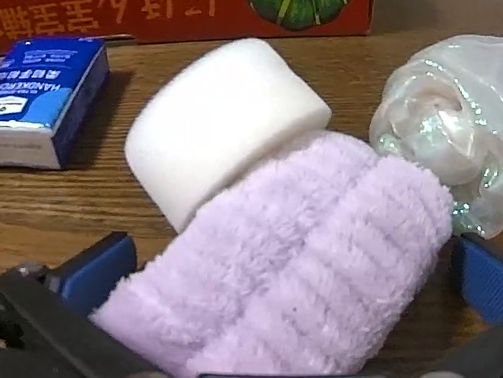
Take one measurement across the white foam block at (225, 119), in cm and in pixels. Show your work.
Real size ~ 5.4 cm
Edge pixels: (138, 181), (293, 72)
Size in pixels = sqrt((293 - 138)**2 + (181 - 72)**2) = 189 px
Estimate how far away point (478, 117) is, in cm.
13.7
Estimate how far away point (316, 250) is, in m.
0.11
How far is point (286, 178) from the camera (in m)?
0.12
